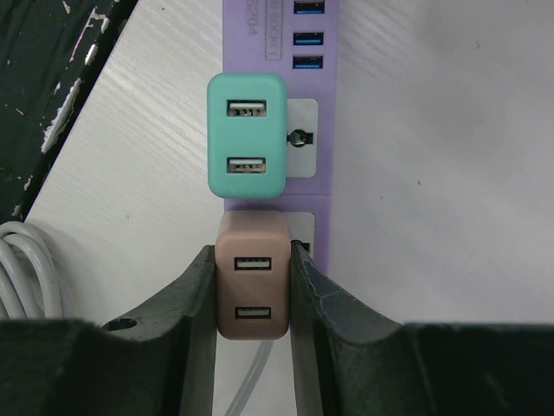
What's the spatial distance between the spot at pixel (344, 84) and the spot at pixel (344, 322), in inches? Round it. 6
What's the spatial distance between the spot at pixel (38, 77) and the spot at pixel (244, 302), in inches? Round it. 7
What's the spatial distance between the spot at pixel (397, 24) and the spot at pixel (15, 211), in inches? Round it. 9
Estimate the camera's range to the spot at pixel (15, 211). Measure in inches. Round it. 8
